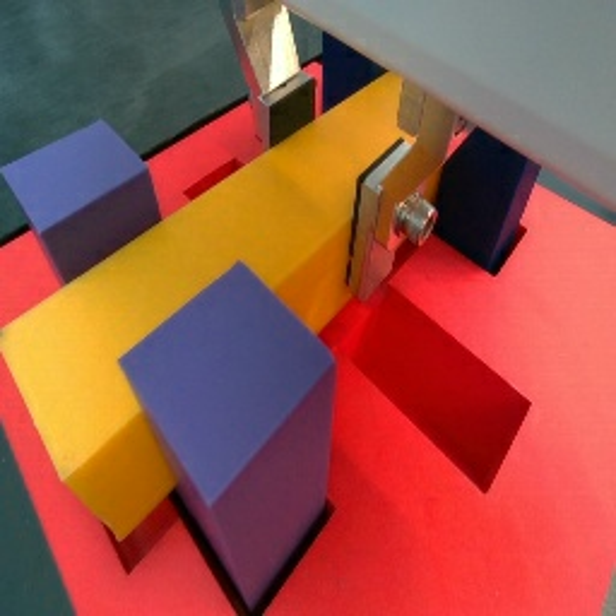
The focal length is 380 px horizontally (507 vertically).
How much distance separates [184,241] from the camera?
108 mm

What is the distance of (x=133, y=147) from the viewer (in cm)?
28.9

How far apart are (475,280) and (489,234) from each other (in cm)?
1.5

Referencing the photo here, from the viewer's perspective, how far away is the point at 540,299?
15.2 centimetres

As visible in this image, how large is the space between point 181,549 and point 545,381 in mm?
127

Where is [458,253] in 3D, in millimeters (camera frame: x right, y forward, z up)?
(70, 166, 19)

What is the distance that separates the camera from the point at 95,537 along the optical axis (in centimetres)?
10.6

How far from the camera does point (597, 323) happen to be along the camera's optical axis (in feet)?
0.477

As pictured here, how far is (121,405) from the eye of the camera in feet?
0.264

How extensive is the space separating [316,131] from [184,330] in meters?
0.090

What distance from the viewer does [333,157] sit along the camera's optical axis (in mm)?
131

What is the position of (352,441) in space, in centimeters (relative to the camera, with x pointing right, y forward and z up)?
(1.7, 12.2, -3.2)

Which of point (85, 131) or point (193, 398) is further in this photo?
point (85, 131)

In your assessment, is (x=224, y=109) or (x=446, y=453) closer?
(x=446, y=453)

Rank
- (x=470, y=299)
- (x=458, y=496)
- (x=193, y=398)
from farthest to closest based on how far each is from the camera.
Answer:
(x=470, y=299), (x=458, y=496), (x=193, y=398)

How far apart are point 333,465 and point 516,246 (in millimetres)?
116

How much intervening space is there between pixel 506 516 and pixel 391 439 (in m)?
0.036

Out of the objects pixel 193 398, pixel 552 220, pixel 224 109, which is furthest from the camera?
pixel 224 109

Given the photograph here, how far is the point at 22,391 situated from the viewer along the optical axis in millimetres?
82

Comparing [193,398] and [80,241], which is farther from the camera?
[80,241]

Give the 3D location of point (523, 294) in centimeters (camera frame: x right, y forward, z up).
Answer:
(9.1, 15.3, 0.5)

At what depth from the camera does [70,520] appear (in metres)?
0.108

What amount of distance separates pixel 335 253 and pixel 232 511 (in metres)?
0.071
